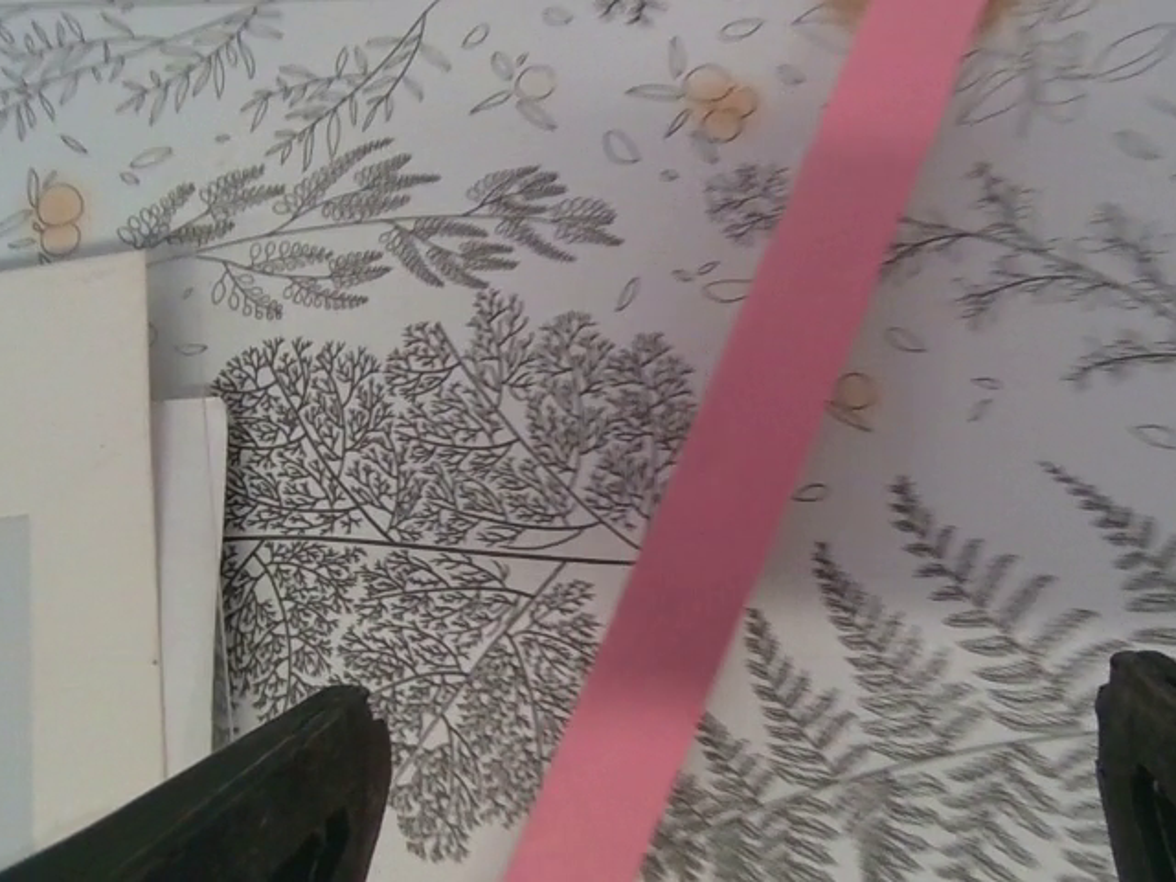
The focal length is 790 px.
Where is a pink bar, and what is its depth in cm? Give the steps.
Location: (629, 735)
Edges: (695, 421), (802, 465)
Size in pixels = sqrt((802 - 695)**2 + (465 - 421)**2) = 116 px
Actual size ~ 2.1 cm
Depth = focal length * actual size / size in pixels = 790 * 2.1 / 116 = 14.3 cm
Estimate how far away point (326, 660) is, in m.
0.15
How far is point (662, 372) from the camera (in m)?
0.16
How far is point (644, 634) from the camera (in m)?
0.14
